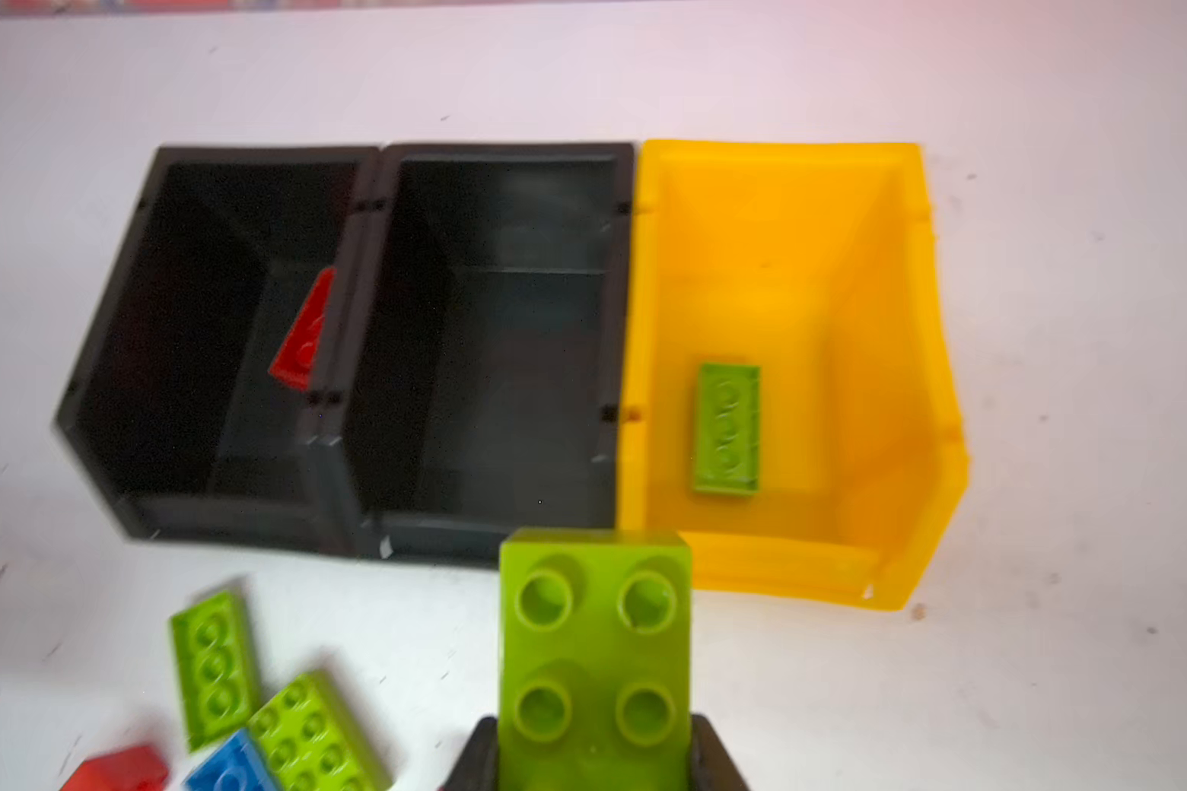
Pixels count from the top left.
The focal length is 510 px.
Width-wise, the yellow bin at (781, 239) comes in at 0.121 metres.
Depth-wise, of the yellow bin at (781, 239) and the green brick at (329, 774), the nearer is the green brick.
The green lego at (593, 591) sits 0.081 metres from the camera.
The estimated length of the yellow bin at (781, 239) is 0.181 metres.
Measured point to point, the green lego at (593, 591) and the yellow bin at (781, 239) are 0.236 metres apart.
